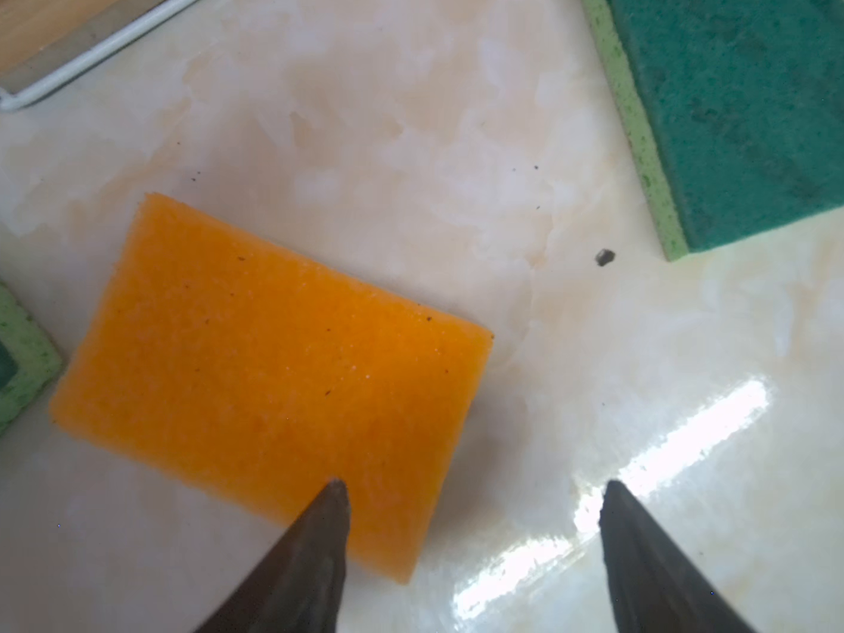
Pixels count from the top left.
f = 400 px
**In a mirrored copy of this image, which would be further left, the green sponge seen at 751,100 or the central yellow sponge seen at 254,373?**
the green sponge

**If the image were rotated a full 360 degrees, which side would the central yellow sponge seen at 254,373 be on, left or right?**
left

**If the green sponge seen at 751,100 slid sideways at a constant speed, which way, left or right, would get it out of the photo later?**
left

